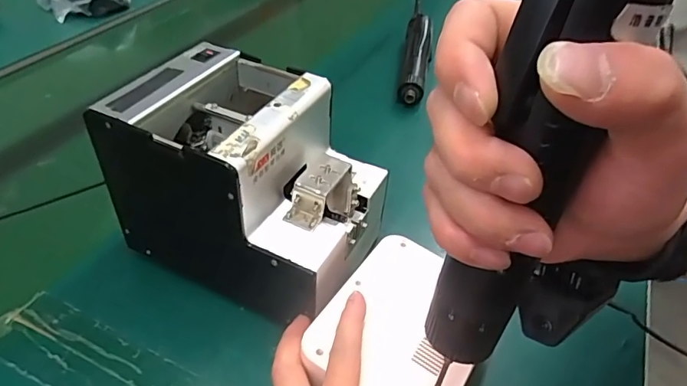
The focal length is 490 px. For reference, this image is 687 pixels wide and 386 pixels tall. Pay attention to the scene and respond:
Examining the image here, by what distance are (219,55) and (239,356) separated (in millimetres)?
232

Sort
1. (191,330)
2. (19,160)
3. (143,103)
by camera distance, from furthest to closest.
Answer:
(19,160) → (191,330) → (143,103)

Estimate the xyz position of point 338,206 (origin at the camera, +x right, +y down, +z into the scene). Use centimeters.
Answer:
(-0.4, 1.0, 37.2)

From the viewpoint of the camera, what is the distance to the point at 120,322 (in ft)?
1.227

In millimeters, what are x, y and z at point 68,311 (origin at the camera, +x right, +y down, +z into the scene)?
(-212, 92, 380)

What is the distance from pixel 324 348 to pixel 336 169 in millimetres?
128

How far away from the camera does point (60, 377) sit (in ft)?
1.115

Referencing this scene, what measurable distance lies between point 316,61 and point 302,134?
0.650 metres

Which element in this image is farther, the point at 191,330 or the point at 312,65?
the point at 312,65

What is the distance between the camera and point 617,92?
0.126 metres

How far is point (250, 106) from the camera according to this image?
0.418m

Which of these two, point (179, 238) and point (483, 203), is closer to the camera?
point (483, 203)

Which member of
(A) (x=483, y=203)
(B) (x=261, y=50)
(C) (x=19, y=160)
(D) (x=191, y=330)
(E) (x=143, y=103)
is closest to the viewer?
(A) (x=483, y=203)

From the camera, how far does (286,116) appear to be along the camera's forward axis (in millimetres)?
336

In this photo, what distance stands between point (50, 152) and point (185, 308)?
30.9 cm

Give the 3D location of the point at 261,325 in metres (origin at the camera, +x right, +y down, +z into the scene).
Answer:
(-0.063, 0.101, 0.375)

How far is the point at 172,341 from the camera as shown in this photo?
1.191 feet

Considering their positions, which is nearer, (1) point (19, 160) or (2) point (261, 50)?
(1) point (19, 160)

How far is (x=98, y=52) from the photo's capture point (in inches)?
34.35

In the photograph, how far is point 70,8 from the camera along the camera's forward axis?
835 millimetres

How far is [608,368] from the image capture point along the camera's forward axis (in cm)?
35.8

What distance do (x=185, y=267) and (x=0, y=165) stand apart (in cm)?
30.8

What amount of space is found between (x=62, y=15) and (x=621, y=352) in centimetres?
93.7
